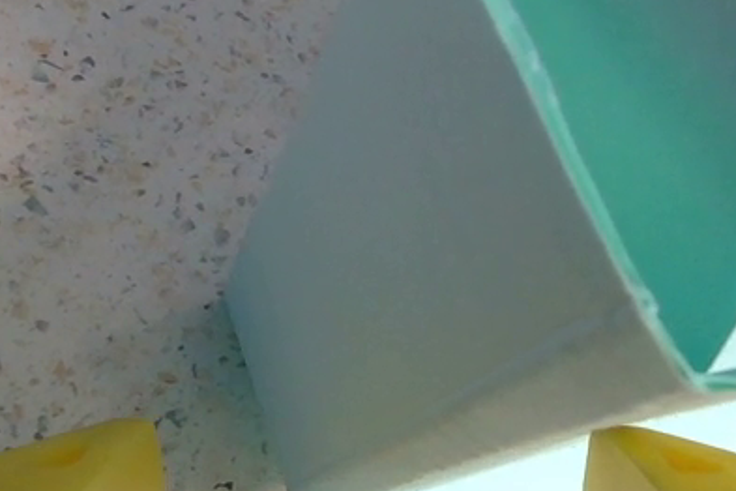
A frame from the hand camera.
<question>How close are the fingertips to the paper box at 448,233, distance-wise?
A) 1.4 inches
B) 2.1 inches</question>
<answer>A</answer>
